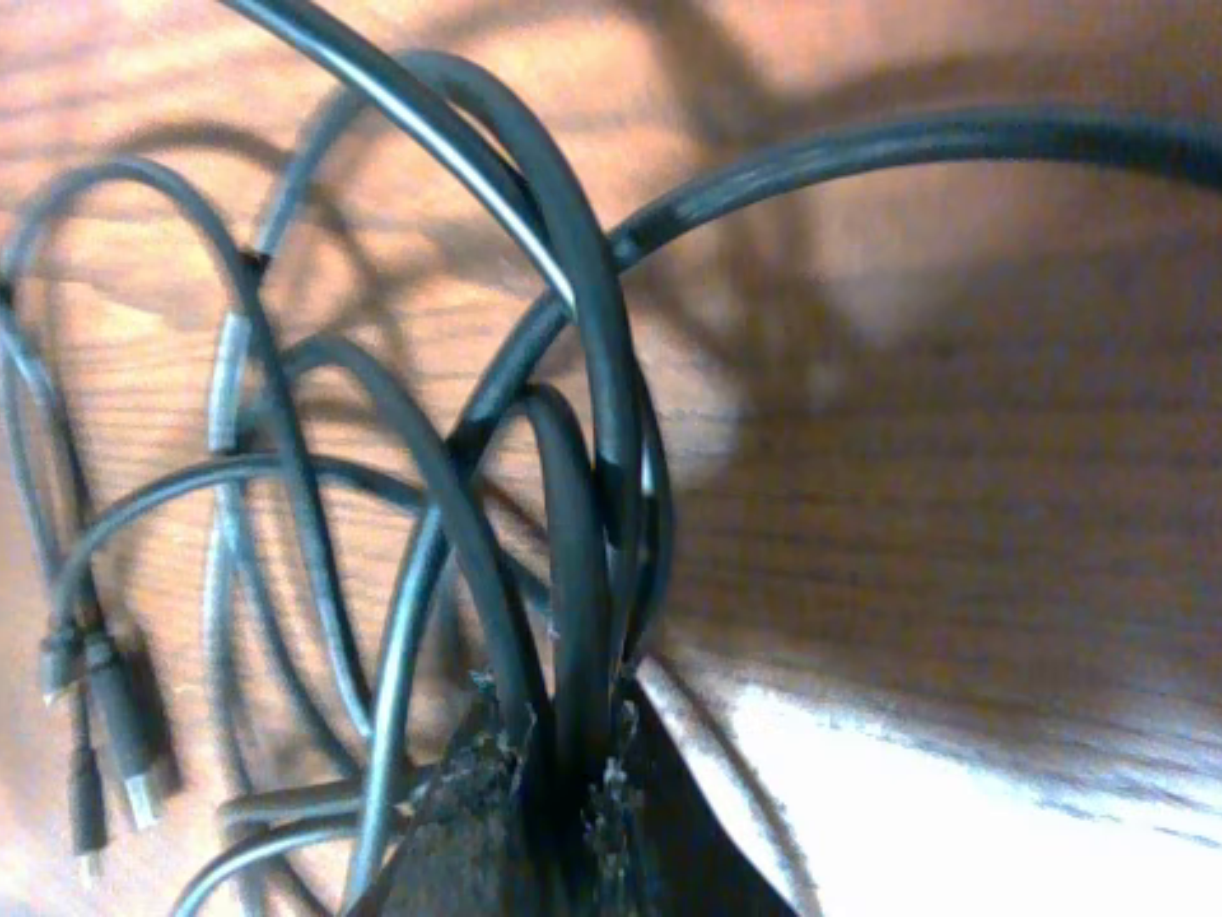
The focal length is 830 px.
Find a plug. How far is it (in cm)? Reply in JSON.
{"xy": [123, 722], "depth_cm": 19.9}
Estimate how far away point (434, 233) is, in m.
0.128
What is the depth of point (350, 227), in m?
0.138
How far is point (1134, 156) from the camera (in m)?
0.076
